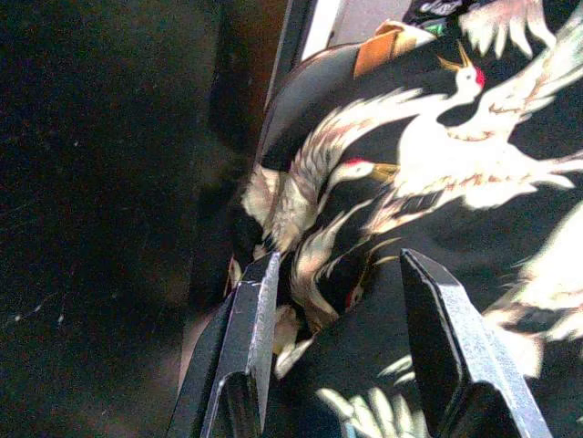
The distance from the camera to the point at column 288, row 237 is 13.0 inches.
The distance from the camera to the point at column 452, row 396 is 2.8 inches.
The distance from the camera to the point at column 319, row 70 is 16.8 inches.
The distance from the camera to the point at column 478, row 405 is 2.7 inches.
